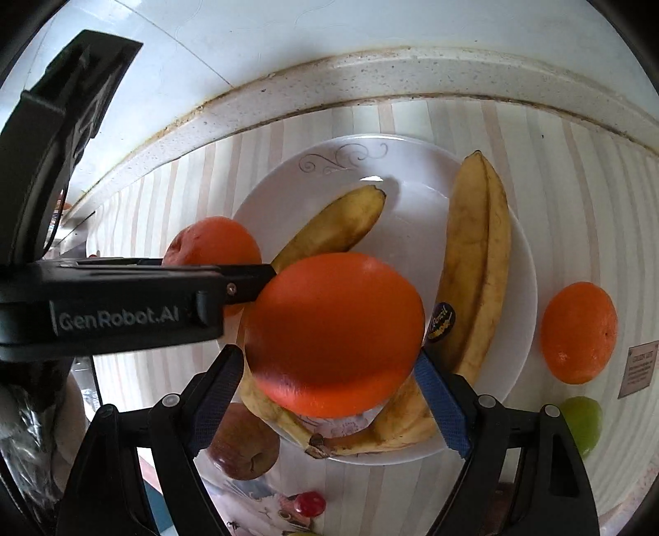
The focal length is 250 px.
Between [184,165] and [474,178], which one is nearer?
[474,178]

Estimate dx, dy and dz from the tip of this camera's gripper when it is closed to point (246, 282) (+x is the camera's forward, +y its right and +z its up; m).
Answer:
(-0.017, -0.037, 0.035)

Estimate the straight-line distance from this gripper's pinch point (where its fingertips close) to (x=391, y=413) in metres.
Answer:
0.055

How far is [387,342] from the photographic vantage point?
9.7 cm

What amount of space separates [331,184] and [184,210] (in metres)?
0.168

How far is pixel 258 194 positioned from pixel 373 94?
4.92 inches

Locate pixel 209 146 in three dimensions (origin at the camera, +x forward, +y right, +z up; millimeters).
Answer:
(224, -122, 141)

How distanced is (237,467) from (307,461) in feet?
0.201

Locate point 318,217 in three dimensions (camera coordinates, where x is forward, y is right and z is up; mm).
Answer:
(155, -4, 38)

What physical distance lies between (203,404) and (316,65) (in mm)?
211

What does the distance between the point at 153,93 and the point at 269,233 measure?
176 millimetres

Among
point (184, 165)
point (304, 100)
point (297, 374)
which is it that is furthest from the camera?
point (184, 165)

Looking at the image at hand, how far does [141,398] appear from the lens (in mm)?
256

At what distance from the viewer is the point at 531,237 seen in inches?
5.27

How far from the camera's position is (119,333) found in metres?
0.061

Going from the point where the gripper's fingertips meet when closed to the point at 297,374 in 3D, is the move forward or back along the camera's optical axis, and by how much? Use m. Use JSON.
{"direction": "back", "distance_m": 0.031}

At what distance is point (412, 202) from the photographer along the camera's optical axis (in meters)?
0.148

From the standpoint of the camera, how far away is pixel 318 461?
0.175 meters

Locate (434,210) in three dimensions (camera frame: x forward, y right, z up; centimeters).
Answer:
(14.4, 6.7, 4.2)

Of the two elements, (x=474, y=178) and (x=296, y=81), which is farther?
(x=296, y=81)

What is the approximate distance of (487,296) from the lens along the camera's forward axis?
101 millimetres

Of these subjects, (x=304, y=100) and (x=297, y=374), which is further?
(x=304, y=100)

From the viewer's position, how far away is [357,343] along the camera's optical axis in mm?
95

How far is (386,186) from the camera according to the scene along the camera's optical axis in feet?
0.501

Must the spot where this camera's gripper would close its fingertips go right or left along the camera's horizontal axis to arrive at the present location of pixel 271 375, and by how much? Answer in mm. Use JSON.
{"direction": "left", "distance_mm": 24}

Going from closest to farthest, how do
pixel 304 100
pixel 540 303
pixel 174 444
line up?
pixel 174 444, pixel 540 303, pixel 304 100

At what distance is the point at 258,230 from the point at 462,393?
159 mm
